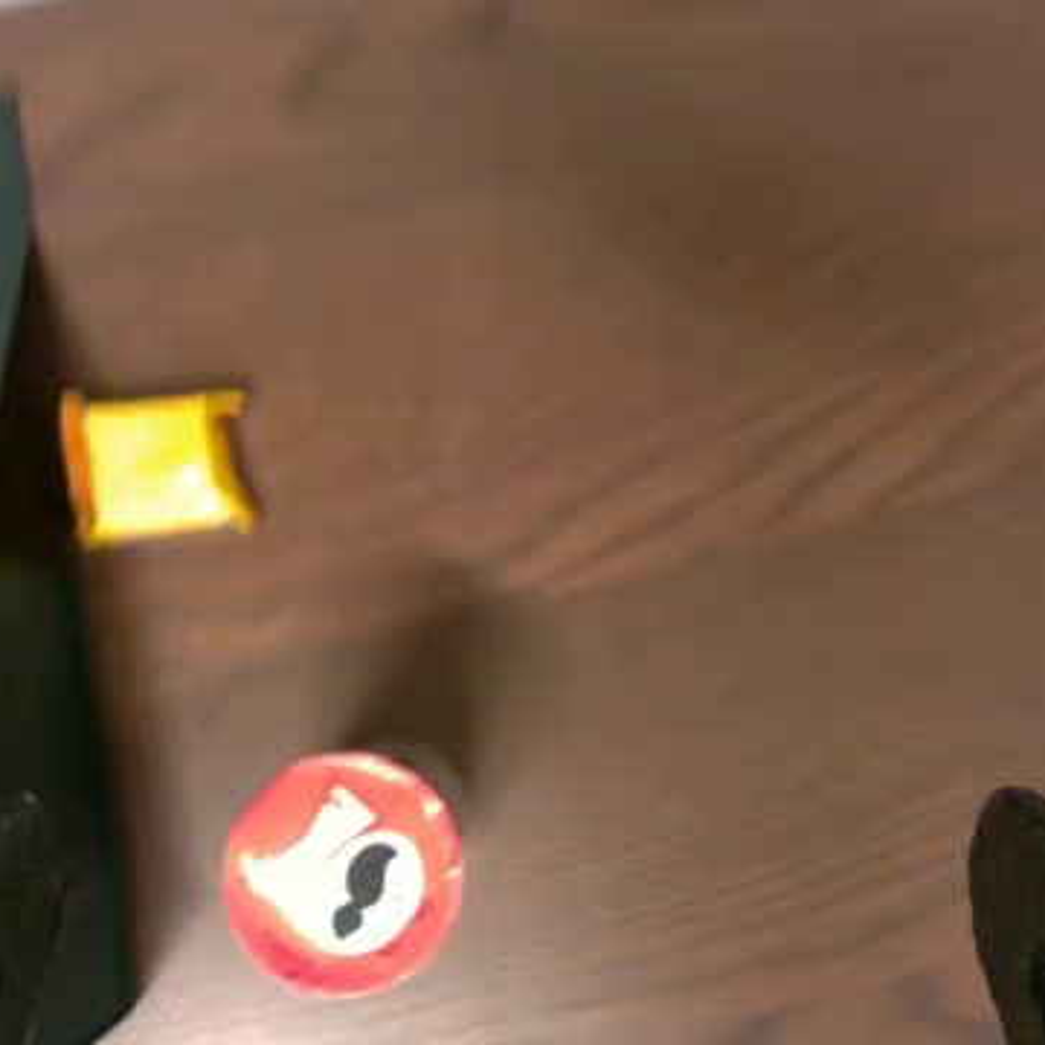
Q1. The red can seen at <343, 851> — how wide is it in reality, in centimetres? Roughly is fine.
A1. about 7 centimetres

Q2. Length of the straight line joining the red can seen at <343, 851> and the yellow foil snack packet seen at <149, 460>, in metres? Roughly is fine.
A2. about 0.19 metres

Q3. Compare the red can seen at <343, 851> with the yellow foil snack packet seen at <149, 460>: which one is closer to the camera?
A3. the red can

